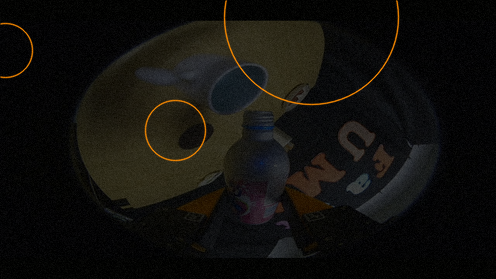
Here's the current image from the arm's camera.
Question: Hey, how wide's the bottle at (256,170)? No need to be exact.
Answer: around 6 cm

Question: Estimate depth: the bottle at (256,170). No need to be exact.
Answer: around 10 cm

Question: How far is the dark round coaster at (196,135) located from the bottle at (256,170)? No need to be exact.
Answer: around 24 cm

